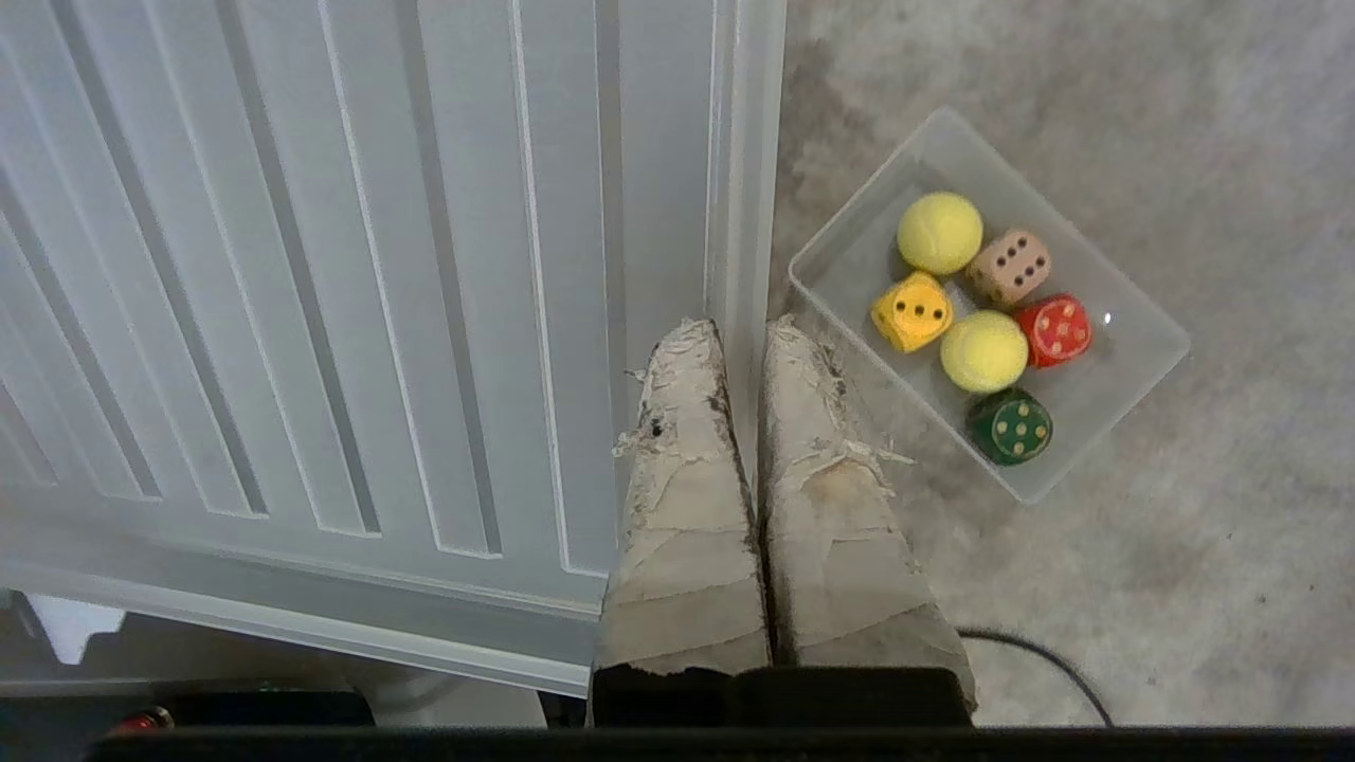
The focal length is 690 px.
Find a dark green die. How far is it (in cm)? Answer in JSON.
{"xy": [1008, 427], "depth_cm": 52.2}
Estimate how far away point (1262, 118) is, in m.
0.560
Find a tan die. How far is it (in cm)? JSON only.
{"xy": [1010, 265], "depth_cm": 52.4}
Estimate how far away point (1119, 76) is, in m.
0.563
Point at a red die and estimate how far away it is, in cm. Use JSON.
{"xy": [1053, 329], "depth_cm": 51.7}
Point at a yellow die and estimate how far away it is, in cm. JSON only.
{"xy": [910, 310], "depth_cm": 52.6}
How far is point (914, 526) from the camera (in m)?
0.589
